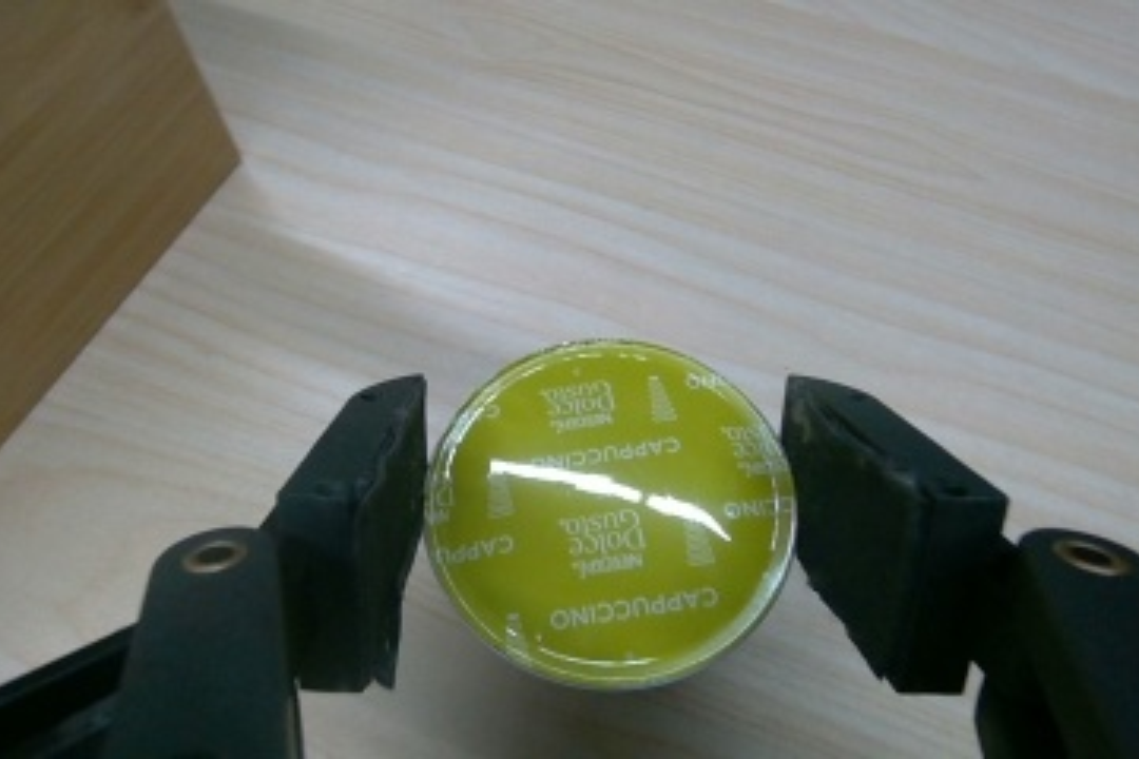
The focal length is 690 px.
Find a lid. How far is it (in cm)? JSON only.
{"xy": [612, 513], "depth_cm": 8.2}
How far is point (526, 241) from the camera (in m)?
0.17
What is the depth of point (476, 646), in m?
0.13
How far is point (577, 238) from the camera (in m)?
0.18
